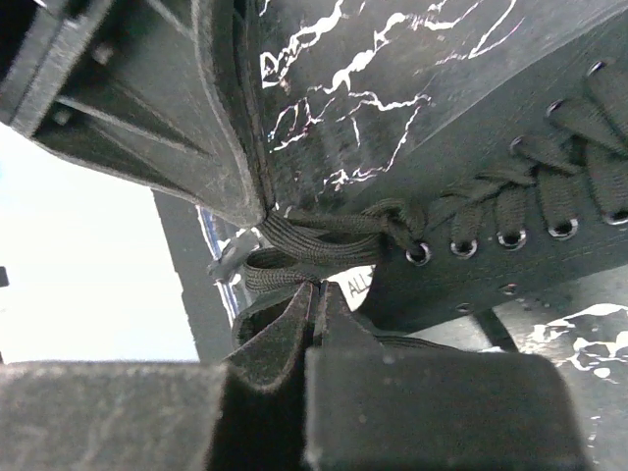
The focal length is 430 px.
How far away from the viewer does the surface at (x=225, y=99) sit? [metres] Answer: approximately 0.118 m
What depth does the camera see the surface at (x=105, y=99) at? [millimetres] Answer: approximately 122 mm
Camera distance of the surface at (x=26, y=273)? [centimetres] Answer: approximately 56.1 cm
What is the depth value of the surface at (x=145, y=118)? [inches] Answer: approximately 5.1 in
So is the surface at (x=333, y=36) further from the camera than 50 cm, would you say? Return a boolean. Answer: false
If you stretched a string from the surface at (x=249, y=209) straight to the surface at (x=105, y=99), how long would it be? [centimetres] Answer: approximately 5.8 cm
